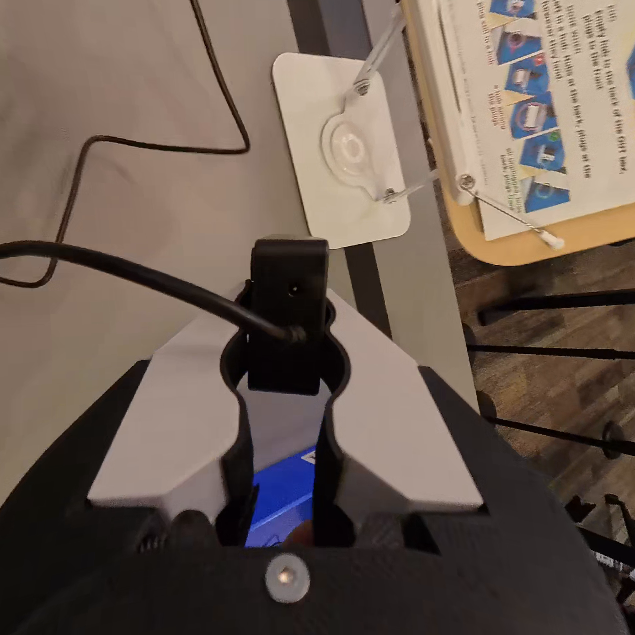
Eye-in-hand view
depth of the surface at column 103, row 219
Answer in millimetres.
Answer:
about 314 millimetres
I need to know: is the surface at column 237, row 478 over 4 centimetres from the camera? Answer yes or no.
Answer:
yes
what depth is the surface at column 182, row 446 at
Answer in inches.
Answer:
about 2.7 inches
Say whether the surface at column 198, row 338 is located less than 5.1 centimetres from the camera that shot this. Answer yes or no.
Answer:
no
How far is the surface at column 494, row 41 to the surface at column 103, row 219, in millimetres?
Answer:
about 348 millimetres
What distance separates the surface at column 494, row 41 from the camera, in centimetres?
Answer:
about 30.1 centimetres
